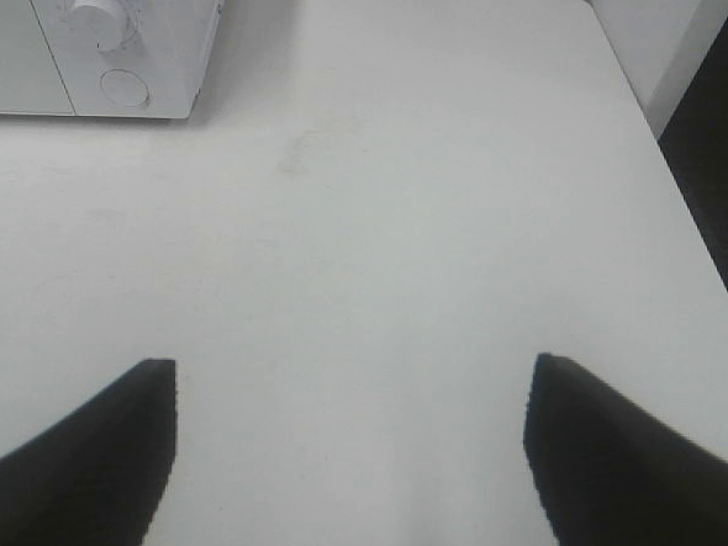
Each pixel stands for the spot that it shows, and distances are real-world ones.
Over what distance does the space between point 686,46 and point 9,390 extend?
57.1 centimetres

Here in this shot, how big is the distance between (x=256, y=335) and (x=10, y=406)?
0.485 feet

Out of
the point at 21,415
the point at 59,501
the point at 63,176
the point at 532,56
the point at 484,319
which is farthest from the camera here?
the point at 532,56

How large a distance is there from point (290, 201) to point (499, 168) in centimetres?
17.5

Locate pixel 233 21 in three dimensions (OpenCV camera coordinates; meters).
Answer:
(-0.134, -0.259, 0.622)

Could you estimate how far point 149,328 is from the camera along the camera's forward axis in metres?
0.403

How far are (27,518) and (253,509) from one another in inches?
11.44

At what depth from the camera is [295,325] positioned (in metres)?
0.408

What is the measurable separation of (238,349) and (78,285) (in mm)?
124

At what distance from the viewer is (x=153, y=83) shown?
1.551ft

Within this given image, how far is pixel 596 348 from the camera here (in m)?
0.409

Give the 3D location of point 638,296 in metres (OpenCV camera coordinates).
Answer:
(0.190, 0.016, 0.435)

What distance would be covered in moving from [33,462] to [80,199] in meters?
0.433

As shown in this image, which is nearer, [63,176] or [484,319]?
[484,319]

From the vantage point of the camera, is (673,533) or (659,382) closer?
(673,533)

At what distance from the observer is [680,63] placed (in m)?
0.533

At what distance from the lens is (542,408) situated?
0.116 meters

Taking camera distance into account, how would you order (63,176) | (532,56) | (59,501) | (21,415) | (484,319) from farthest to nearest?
(532,56), (63,176), (484,319), (21,415), (59,501)

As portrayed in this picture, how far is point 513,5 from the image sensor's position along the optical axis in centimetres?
66.1

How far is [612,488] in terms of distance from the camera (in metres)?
0.091

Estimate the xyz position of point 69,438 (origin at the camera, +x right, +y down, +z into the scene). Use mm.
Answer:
(-41, 23, 86)

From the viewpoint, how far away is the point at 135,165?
0.491 m

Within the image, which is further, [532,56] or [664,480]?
[532,56]
